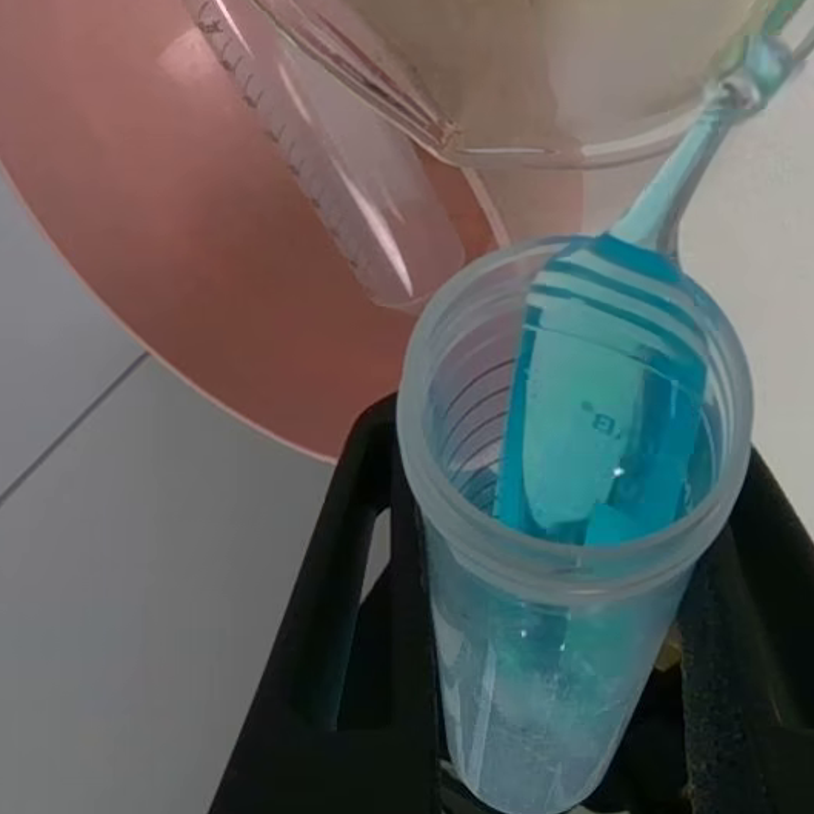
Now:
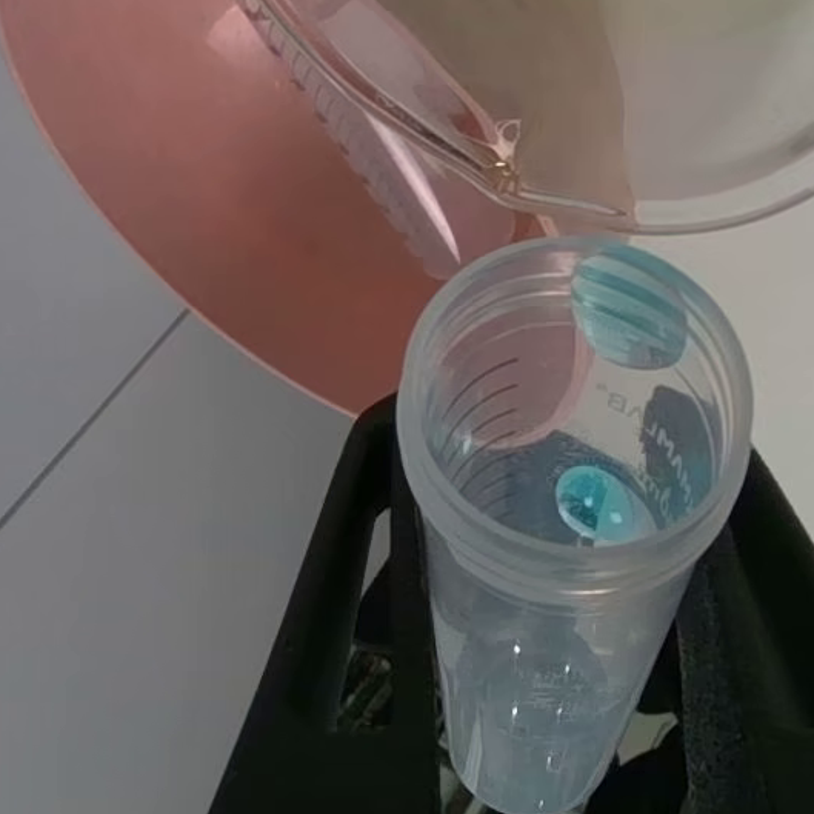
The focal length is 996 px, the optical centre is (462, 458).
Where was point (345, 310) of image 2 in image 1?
[292, 339]
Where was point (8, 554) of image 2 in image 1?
out of view
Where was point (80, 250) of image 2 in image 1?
[27, 288]
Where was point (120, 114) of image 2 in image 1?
[70, 133]
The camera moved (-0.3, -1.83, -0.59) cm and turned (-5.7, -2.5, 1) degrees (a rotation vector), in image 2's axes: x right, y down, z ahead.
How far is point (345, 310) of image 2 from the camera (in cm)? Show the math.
Same point in image 1: (292, 339)
Lens distortion: small
With the camera's turn undone = (292, 339) rotated by (5.7, 2.5, -1) degrees = (331, 241)
Disparity in y = 241 − 310 = -69 px
Pixels from centre = 241 − 458 = -217 px
Depth = (focal length × move down − pixels from centre × move ahead) ÷ disparity = (996 × (-1.83) − (-217) × (-0.59)) ÷ (-69) = (-1822.68 − 128.03) ÷ (-69) = -1950.71 ÷ (-69) = 28.3 cm
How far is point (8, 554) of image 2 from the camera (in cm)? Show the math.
Same point in image 1: out of view, so can't triangulate
Estimated depth ≈ 39.0 cm
